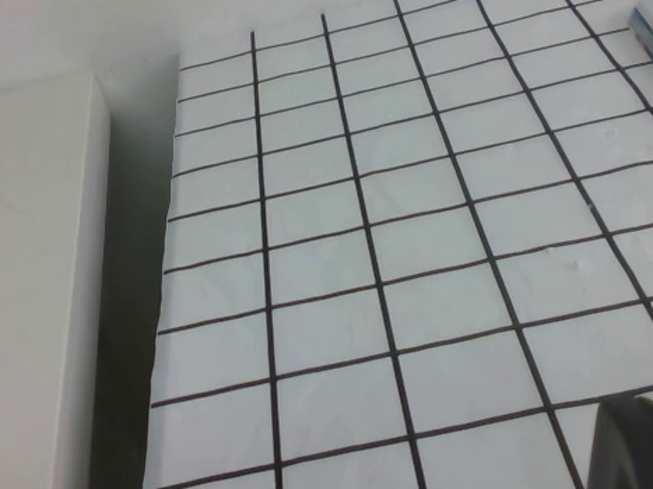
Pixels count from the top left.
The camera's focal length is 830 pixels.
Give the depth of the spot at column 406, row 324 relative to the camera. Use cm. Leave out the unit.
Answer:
34.5
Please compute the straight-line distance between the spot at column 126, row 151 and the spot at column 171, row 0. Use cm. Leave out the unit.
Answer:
12.1
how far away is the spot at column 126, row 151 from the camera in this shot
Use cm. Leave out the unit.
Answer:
61.3
